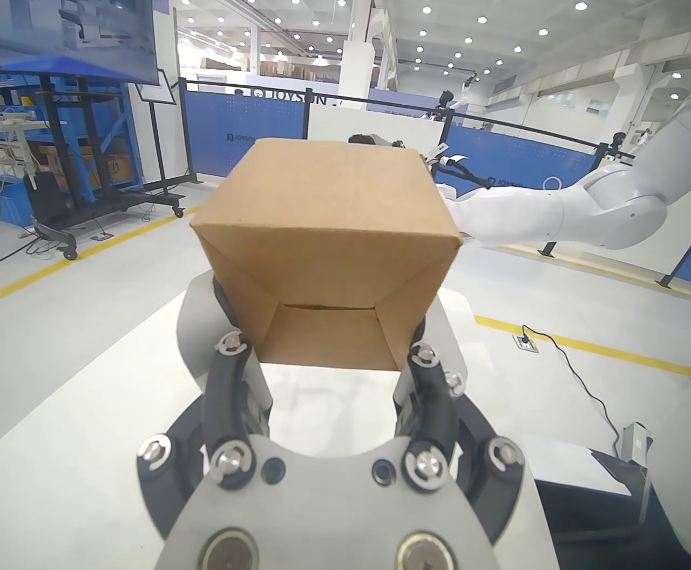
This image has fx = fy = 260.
The distance from the camera to the carton is 78mm.
The real-world width of the carton is close to 83mm.
